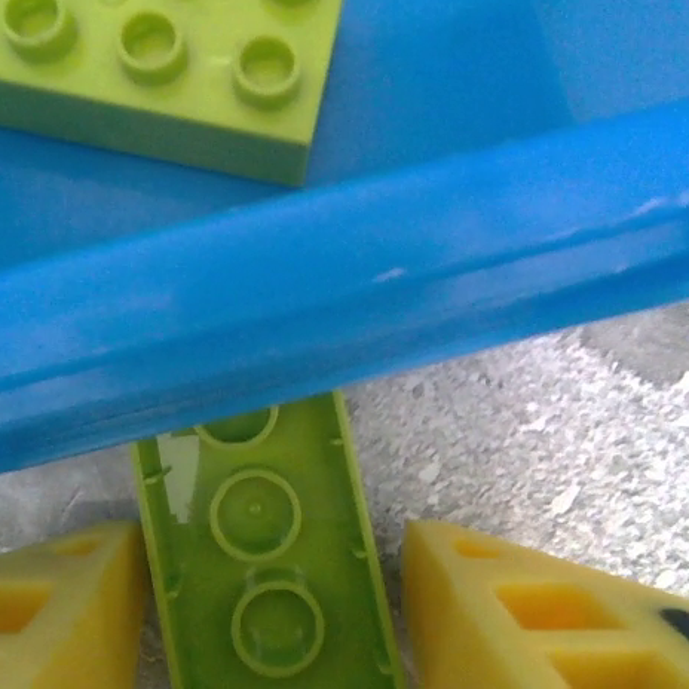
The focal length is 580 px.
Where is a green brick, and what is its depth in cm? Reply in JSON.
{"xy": [256, 526], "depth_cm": 8.8}
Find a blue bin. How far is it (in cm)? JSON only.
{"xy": [9, 299], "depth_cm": 4.3}
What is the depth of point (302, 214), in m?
0.04
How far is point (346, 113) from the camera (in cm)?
10.0
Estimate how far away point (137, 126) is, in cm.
8.7
